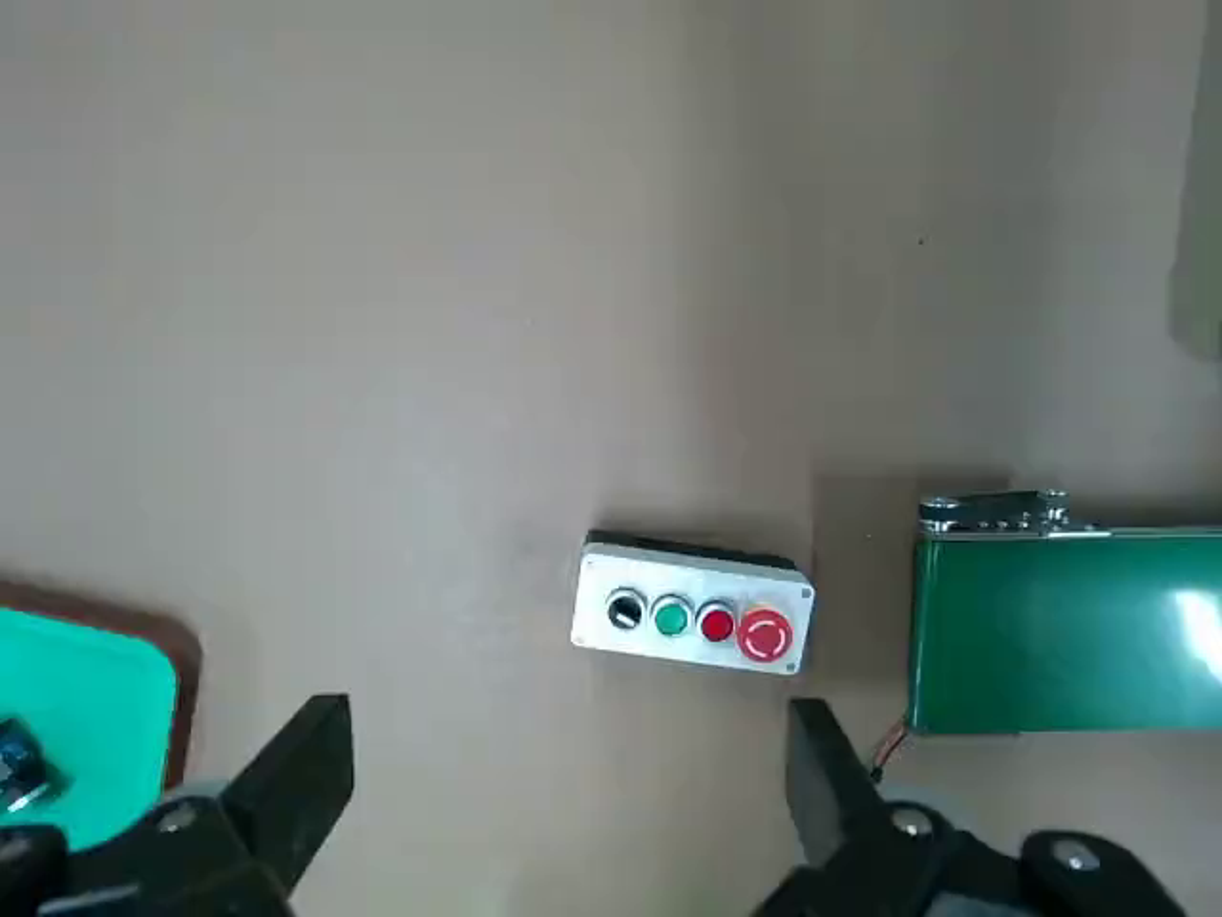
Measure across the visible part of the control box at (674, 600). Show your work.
True span ≈ 17.2 cm
Edges: (577, 587), (811, 620)
Apparent span = sqrt((811 - 577)^2 + (620 - 587)^2) = 236 px
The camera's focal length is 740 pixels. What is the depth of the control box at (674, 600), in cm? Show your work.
Depth = focal length * true span / apparent span = 740 * 17.2 / 236 = 53.9 cm
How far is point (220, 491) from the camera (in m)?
0.588
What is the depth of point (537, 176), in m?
0.549
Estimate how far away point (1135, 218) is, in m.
0.556
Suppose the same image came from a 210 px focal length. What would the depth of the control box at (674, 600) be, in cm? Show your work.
Depth = focal length * true span / apparent span = 210 * 17.2 / 236 = 15.3 cm
